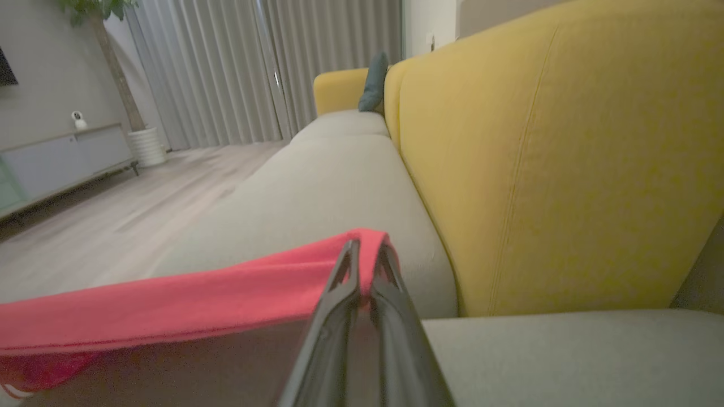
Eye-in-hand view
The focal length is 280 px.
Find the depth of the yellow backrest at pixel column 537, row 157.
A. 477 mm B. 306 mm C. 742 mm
B. 306 mm
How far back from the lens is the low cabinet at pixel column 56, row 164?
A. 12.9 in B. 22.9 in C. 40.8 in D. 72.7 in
D. 72.7 in
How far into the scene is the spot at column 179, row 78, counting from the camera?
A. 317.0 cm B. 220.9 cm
A. 317.0 cm
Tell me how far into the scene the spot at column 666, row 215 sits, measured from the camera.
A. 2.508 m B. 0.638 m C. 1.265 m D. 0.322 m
D. 0.322 m
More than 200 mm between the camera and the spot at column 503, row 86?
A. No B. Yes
B. Yes
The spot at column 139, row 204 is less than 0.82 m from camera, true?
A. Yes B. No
B. No
